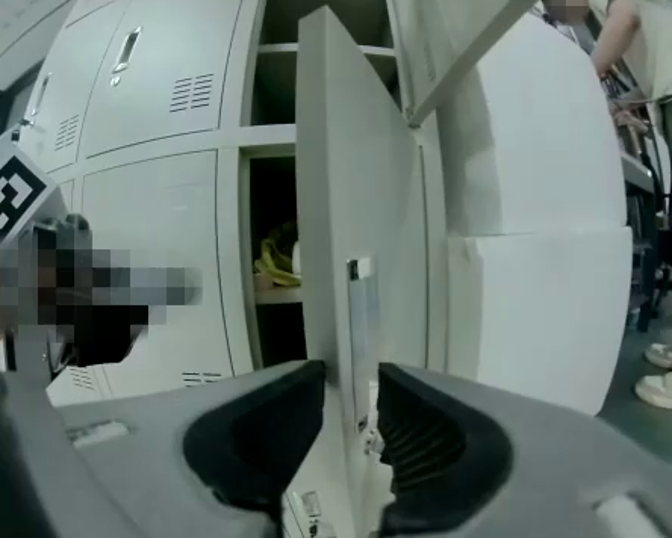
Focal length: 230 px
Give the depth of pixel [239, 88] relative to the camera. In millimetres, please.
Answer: 266 mm.
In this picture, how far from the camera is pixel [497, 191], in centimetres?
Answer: 26.4 cm.
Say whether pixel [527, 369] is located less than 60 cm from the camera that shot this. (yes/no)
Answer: Yes.
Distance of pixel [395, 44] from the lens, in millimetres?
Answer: 276 mm.
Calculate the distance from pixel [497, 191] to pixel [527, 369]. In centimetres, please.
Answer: 28.2 cm.
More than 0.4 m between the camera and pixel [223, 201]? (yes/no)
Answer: No.
